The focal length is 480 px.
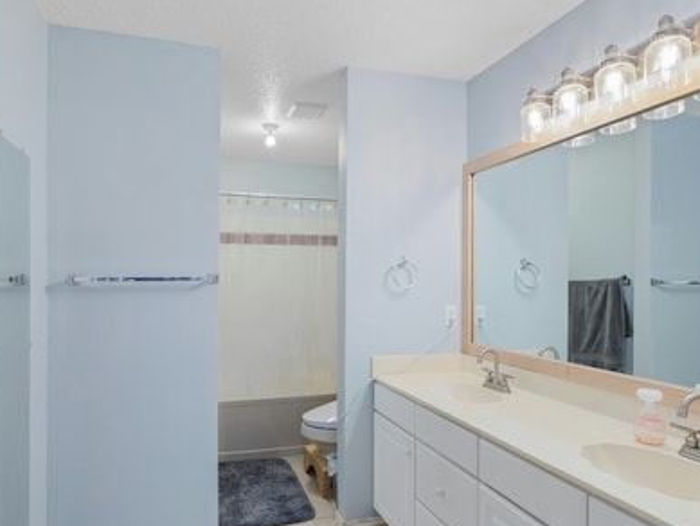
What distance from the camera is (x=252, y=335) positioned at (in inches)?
145

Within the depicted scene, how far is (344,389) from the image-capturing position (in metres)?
2.51

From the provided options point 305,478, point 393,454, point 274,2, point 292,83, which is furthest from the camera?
point 305,478

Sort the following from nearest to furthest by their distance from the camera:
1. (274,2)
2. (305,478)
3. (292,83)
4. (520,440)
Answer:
(520,440)
(274,2)
(292,83)
(305,478)

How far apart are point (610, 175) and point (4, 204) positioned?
2.21 metres

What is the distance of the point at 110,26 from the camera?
2077mm

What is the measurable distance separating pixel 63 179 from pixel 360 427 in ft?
6.18

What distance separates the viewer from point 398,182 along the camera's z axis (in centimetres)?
262

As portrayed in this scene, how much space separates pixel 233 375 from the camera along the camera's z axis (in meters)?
3.60

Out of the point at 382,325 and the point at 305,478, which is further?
the point at 305,478

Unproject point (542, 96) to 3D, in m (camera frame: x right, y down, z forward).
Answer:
(0.82, -0.72, 2.14)

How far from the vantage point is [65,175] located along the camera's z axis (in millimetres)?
2056

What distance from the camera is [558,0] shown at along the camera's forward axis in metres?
1.99

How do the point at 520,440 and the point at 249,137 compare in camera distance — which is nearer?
the point at 520,440

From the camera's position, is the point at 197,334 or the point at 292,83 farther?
the point at 292,83

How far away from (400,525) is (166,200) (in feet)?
6.09

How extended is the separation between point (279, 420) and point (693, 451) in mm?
2787

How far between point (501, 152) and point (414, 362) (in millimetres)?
1172

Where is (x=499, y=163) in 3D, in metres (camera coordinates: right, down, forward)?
(0.74, -0.50, 2.47)

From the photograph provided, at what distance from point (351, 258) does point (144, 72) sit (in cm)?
134

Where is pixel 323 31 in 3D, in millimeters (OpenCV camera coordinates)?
(-132, -1038, 2163)

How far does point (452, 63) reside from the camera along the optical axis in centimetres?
252

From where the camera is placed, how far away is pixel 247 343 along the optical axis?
367 cm
